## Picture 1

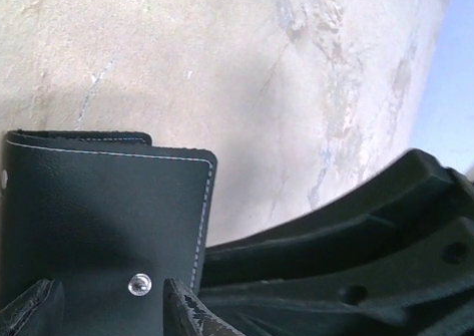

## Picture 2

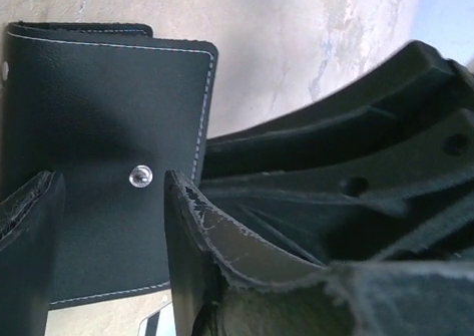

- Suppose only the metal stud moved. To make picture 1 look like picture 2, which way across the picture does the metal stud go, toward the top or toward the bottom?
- Toward the top.
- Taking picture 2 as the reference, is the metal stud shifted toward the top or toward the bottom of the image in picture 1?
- Toward the bottom.
